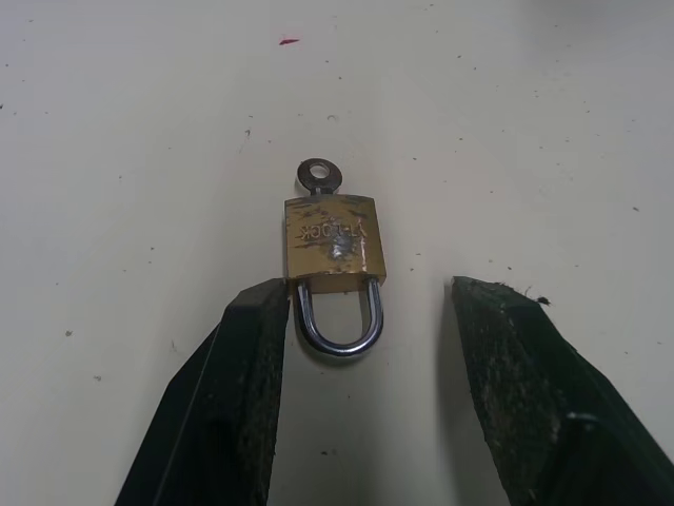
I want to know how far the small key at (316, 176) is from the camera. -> It's about 4.8 inches away.
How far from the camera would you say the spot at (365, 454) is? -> 3.5 inches from the camera.
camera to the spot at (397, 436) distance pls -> Estimated at 3.5 inches.
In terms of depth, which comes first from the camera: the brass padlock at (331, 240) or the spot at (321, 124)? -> The brass padlock at (331, 240), by the look of it.
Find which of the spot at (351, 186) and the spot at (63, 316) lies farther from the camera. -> That's the spot at (351, 186).
